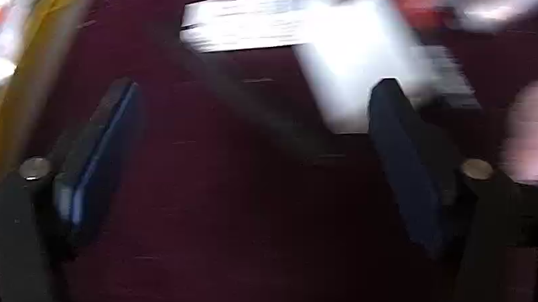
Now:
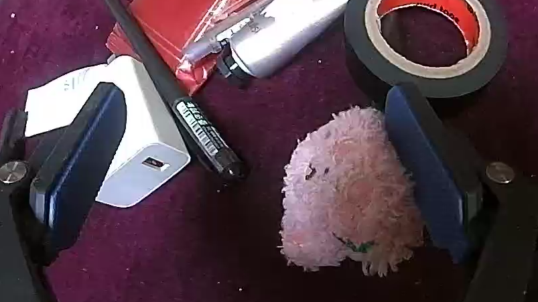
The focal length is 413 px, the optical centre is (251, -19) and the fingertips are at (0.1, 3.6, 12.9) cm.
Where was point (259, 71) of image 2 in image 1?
[494, 30]
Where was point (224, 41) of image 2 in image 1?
out of view
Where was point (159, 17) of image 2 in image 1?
out of view
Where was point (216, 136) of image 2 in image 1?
[463, 78]
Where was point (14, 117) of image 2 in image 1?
[175, 29]
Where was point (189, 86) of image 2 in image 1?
[424, 29]
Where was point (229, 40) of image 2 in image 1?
out of view
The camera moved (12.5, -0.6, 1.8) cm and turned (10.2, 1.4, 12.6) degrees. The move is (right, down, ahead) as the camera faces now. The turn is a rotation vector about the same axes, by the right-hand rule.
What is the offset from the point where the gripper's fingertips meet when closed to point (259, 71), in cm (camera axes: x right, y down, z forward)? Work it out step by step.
Same point in image 1: (494, 30)
Lens distortion: too large to triangulate
Depth by eye ≈ 17.2 cm
Right of the camera = (x − centre x) × depth ÷ focal length = (259 − 251) × 17.2 ÷ 413 = 0.3 cm
Down from the camera = (y − centre y) × depth ÷ focal length = (71 − (-19)) × 17.2 ÷ 413 = 3.7 cm
Offset = (right, down, depth) − fingertips = (0.3, 3.7, 17.2) − (0.1, 3.6, 12.9) = (0.2, 0.1, 4.3) cm
Between the fingers? no
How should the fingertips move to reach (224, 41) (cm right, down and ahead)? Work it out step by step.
Same point in image 1: out of view, so can't triangulate
Depth by eye ≈ 18.5 cm
Right of the camera = (x − centre x) × depth ÷ focal length = (224 − 251) × 18.5 ÷ 413 = -1.2 cm
Down from the camera = (y − centre y) × depth ÷ focal length = (41 − (-19)) × 18.5 ÷ 413 = 2.7 cm
Offset = (right, down, depth) − fingertips = (-1.2, 2.7, 18.5) − (0.1, 3.6, 12.9) = (-1.3, -0.9, 5.6) cm
Between the fingers? no
